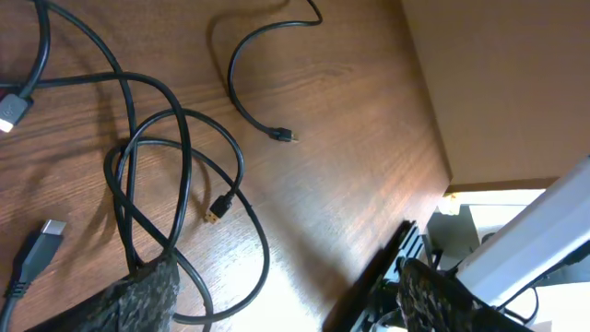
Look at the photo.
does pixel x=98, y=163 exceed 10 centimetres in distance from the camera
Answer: Yes
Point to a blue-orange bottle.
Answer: Not in view
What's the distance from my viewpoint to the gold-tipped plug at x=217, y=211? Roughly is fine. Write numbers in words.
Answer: Twenty-nine centimetres
